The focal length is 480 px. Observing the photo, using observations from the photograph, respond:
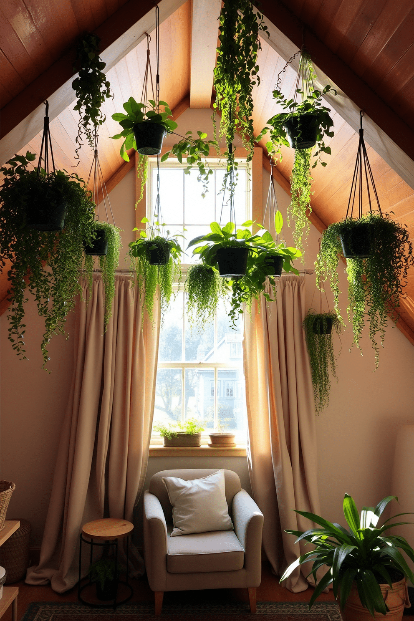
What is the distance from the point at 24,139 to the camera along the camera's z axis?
2387 mm

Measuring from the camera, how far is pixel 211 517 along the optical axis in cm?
354

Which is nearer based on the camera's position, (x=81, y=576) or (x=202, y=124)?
(x=81, y=576)

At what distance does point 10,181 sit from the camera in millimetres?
1896

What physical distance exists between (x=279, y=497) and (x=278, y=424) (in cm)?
56

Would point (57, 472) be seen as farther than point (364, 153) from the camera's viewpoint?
Yes

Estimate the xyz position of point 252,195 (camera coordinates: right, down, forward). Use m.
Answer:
(0.41, -1.03, 4.30)

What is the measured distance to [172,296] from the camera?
169 inches

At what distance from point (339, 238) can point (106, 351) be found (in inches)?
85.3

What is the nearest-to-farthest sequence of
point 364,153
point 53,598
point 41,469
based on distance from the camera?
1. point 364,153
2. point 53,598
3. point 41,469

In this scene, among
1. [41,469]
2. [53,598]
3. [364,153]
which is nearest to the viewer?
[364,153]

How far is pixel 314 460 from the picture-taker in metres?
3.89

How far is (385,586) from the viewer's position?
7.57 feet

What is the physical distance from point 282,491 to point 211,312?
5.37 feet

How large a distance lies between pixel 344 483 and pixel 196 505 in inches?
53.5

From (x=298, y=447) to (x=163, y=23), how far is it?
323cm

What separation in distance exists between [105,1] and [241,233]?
125 centimetres

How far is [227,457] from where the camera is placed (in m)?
4.12

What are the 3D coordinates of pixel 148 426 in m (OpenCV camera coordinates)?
(-0.48, 0.96, 3.96)

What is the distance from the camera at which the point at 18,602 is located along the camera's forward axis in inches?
132

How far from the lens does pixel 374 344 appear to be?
13.4 feet

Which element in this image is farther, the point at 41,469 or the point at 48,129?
the point at 41,469

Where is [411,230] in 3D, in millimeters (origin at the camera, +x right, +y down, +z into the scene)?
(1371, -534, 3227)
